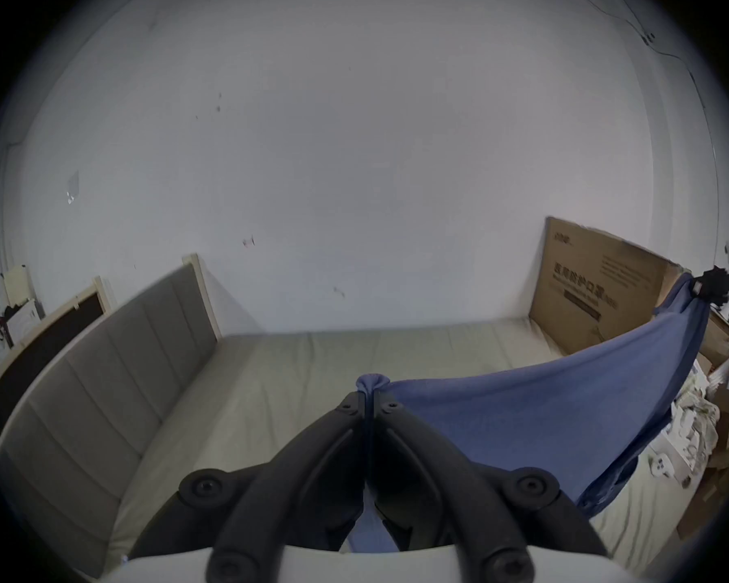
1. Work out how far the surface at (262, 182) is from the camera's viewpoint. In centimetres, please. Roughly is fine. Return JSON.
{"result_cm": 71}
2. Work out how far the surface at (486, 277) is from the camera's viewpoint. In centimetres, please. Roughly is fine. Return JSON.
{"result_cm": 88}
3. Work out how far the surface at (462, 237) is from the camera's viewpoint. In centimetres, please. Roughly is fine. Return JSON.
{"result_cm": 82}
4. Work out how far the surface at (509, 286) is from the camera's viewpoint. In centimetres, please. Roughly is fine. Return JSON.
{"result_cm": 91}
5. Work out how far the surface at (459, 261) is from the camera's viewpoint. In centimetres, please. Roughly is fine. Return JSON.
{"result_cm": 85}
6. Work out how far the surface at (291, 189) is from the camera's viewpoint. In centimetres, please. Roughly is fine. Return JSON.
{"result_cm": 73}
